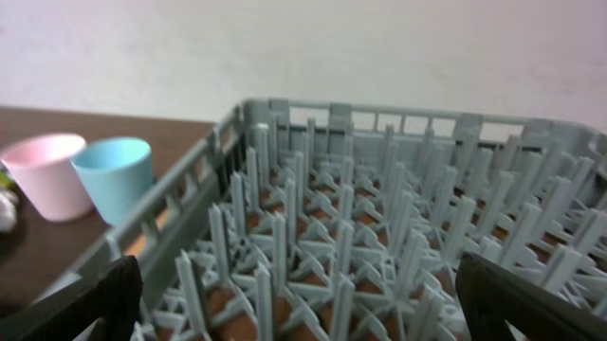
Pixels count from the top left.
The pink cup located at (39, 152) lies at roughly 35.5 cm from the camera.
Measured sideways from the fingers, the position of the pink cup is 30.6 cm to the left.
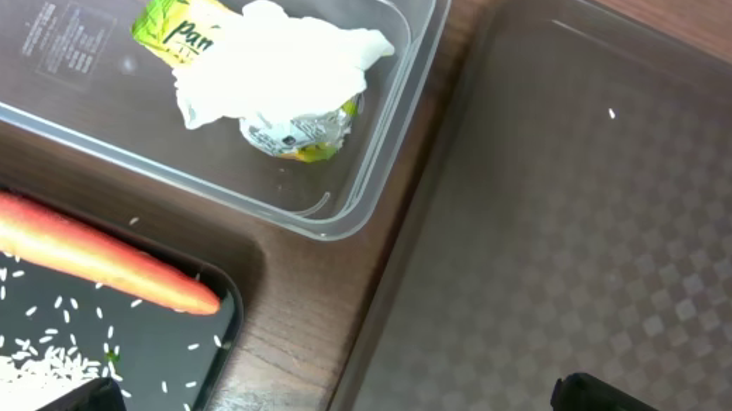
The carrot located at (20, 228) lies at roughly 22.9 cm from the camera.
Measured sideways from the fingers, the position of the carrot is 16.2 cm to the left.
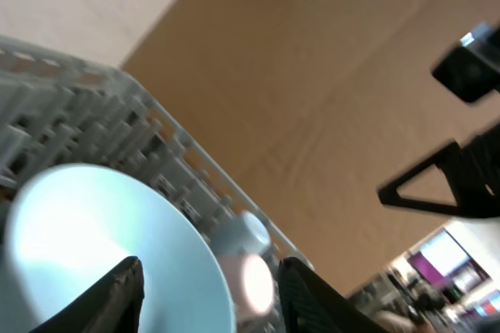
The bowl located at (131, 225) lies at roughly 18.7 cm from the camera.
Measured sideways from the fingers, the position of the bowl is 5.0 cm to the left.
